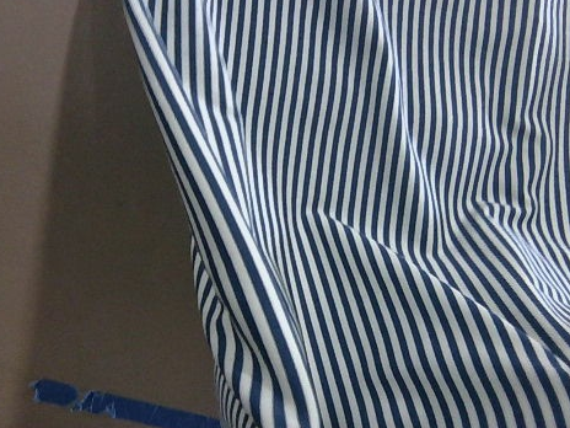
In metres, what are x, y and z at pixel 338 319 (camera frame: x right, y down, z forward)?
(0.025, 0.050, 0.273)

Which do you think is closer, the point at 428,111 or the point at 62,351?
the point at 62,351

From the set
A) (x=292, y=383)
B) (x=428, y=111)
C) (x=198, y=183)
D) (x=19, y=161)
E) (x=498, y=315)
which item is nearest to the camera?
(x=292, y=383)

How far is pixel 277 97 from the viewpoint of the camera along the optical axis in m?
0.278

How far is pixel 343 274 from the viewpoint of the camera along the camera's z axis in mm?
278

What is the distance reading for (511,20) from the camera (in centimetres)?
32.4

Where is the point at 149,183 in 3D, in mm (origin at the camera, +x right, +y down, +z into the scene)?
(-64, -14, 265)

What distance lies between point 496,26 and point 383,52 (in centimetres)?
8.2

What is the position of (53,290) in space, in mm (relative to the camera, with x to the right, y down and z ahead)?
(-104, 35, 254)

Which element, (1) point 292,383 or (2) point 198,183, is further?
(2) point 198,183

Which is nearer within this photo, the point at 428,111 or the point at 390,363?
the point at 390,363

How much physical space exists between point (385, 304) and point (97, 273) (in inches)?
5.31

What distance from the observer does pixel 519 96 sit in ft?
1.071

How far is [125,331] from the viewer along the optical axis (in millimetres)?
264

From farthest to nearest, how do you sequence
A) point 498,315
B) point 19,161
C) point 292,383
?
1. point 498,315
2. point 19,161
3. point 292,383

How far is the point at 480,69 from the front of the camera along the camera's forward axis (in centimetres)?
32.0

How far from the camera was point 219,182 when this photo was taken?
0.222 meters

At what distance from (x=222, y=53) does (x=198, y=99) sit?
2.9 cm

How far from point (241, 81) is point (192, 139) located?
0.058 metres

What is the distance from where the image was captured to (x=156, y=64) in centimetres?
24.2

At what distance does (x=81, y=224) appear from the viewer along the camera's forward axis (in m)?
0.257

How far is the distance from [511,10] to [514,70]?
1.32 inches

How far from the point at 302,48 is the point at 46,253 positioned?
6.09 inches
